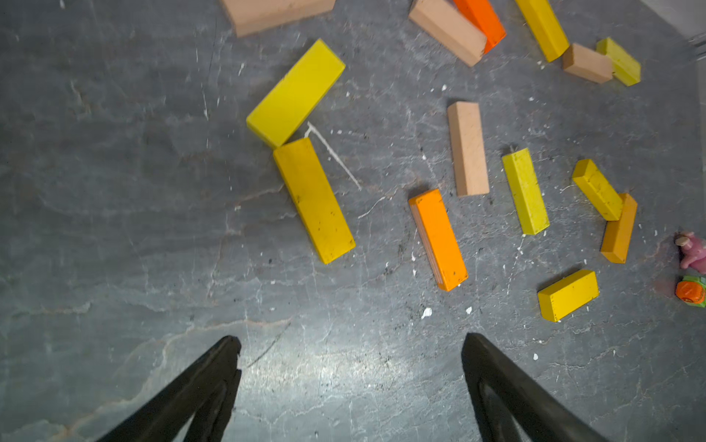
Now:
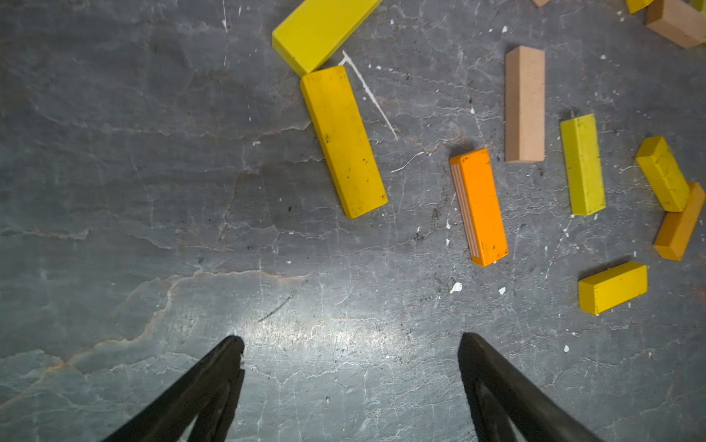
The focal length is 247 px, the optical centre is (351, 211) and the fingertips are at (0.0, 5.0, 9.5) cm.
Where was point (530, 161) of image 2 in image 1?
[477, 194]
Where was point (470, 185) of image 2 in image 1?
[427, 221]
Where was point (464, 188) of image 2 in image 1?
[422, 225]
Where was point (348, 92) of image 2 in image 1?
[313, 157]
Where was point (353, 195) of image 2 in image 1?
[324, 244]
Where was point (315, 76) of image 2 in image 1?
[284, 149]
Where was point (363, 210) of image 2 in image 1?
[334, 255]
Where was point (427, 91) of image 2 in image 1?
[383, 145]
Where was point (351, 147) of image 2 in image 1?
[319, 203]
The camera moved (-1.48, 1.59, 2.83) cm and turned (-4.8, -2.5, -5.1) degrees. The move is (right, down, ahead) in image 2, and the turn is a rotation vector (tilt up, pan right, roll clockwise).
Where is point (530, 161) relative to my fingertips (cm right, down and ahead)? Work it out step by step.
In image 1: (477, 194)
Lens distortion: small
With the camera's turn undone = (477, 194) rotated by (4.8, 2.5, 5.1) degrees = (494, 185)
Parallax in x = 494 - 530 = -36 px
Pixels from centre = 494 - 351 = 143 px
Depth = (focal length * move right - pixels from centre * move ahead) / parallax = (247 * (-1.48) - 143 * 2.83) / (-36) = (-365.56 - 404.69) / (-36) = -770.25 / (-36) = 21.4 cm
Right of the camera: about 15.5 cm
Down from the camera: about -4.0 cm
Offset = (right, down, depth) - fingertips = (15.5, -4.0, 21.4) - (0.0, 5.0, 9.5) = (15.5, -9.0, 11.9) cm
Between the fingers? no
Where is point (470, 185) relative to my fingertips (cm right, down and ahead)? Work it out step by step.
In image 1: (427, 221)
Lens distortion: small
With the camera's turn undone = (427, 221) rotated by (4.8, 2.5, 5.1) degrees = (439, 208)
Parallax in x = 439 - 470 = -31 px
Pixels from centre = 439 - 351 = 88 px
Depth = (focal length * move right - pixels from centre * move ahead) / parallax = (247 * (-1.48) - 88 * 2.83) / (-31) = (-365.56 - 249.04) / (-31) = -614.6 / (-31) = 19.8 cm
Right of the camera = (x - centre x) * depth / focal length = (470 - 351) * 19.8 / 247 = 9.5 cm
Down from the camera = (y - centre y) * depth / focal length = (185 - 211) * 19.8 / 247 = -2.1 cm
Offset = (right, down, depth) - fingertips = (9.5, -2.1, 19.8) - (0.0, 5.0, 9.5) = (9.5, -7.1, 10.3) cm
Between the fingers? no
